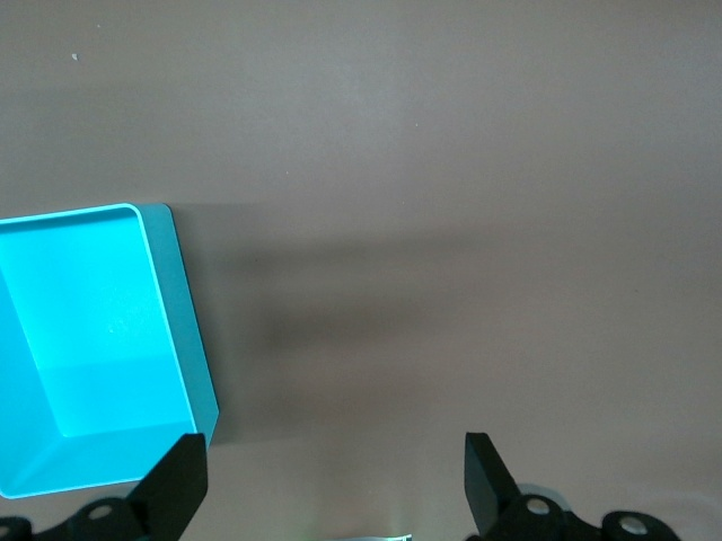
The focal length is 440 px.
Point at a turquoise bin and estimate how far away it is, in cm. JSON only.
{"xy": [106, 378], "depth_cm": 58.6}
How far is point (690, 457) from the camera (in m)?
0.668
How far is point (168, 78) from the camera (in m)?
0.492
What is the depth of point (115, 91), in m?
0.493
